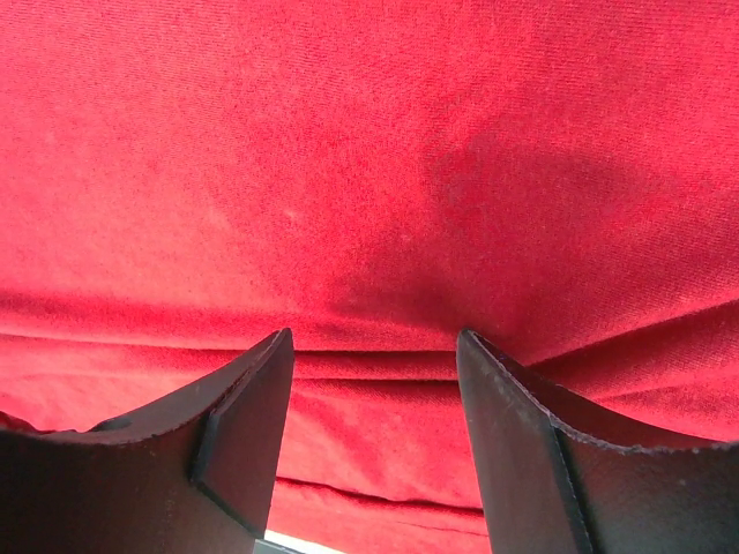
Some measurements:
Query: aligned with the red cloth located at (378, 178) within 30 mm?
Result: no
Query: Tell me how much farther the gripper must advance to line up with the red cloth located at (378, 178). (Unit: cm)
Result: ~1.9 cm
